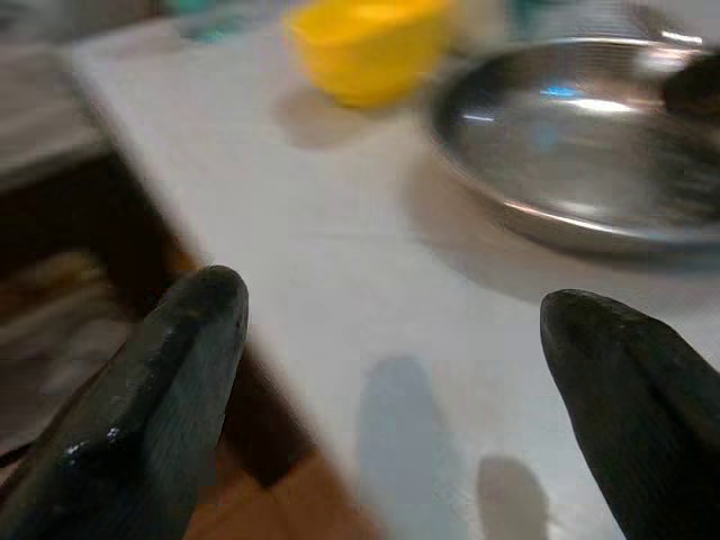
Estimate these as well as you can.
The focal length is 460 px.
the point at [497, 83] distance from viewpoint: 10 inches
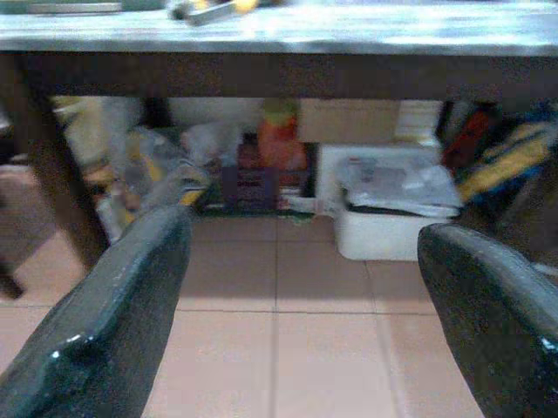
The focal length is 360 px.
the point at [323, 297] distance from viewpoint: 40 inches
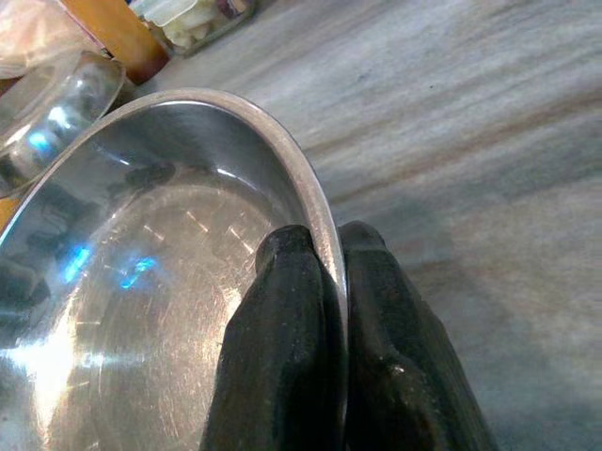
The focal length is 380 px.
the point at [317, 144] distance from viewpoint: 7 inches
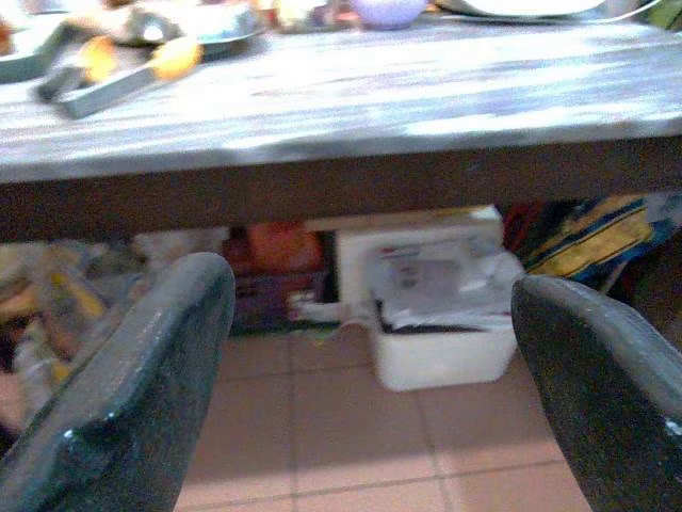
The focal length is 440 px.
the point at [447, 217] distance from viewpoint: 39 inches
